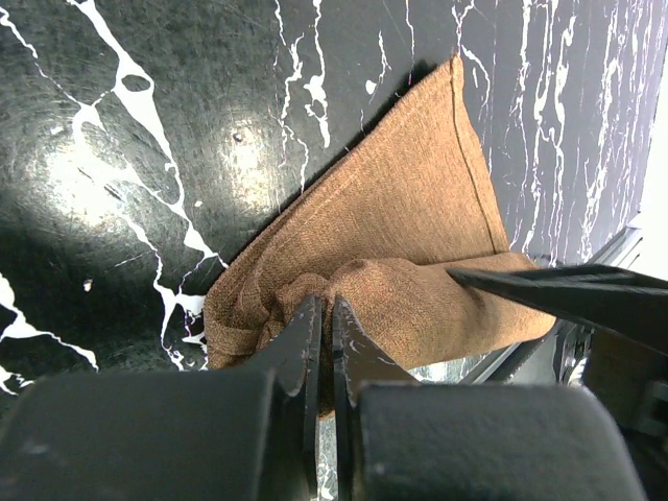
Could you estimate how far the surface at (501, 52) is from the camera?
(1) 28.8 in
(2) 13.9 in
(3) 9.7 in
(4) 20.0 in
3
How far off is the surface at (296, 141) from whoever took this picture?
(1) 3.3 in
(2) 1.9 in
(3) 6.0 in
3
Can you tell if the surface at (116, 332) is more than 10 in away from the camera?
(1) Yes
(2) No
2
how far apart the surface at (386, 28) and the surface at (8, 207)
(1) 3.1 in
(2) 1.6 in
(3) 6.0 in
3
